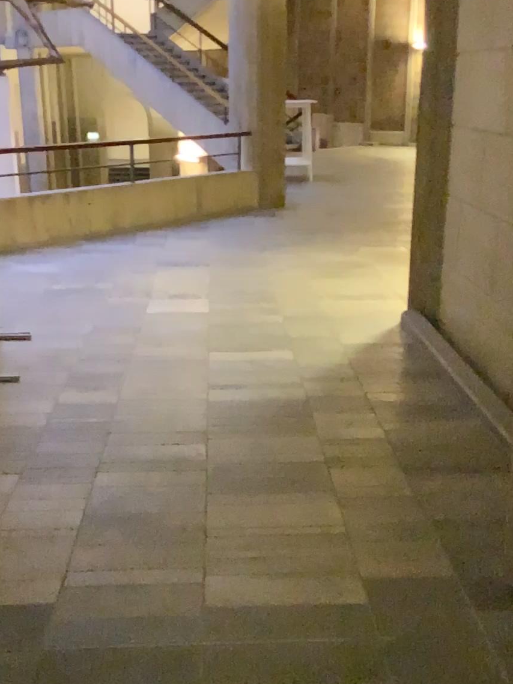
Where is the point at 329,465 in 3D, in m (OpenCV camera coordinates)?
(0.30, 0.50, 3.88)

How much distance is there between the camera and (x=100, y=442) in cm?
415

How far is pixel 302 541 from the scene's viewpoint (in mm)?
3237

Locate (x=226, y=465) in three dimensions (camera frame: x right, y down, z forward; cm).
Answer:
(-13, 51, 389)

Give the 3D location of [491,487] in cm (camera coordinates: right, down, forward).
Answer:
(90, 56, 364)

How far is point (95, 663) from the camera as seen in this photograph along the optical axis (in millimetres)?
2530

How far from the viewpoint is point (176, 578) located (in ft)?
9.84

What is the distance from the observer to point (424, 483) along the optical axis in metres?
3.69

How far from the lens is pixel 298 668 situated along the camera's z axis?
8.24 feet

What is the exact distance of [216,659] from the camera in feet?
8.38

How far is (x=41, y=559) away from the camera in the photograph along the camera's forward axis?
3.12m

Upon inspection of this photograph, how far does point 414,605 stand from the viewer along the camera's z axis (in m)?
2.83
